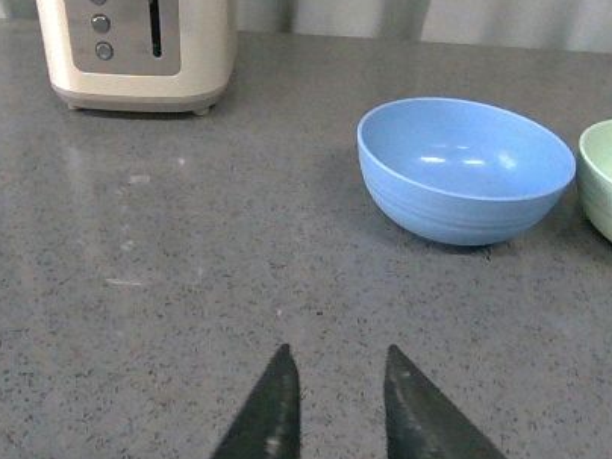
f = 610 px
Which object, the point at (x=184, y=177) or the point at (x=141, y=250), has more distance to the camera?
The point at (x=184, y=177).

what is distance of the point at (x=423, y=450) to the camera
81 millimeters.

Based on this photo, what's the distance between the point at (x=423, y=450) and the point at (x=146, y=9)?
426 millimeters.

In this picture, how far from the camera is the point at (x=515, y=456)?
259 millimeters.

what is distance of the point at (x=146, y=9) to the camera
438 millimeters.

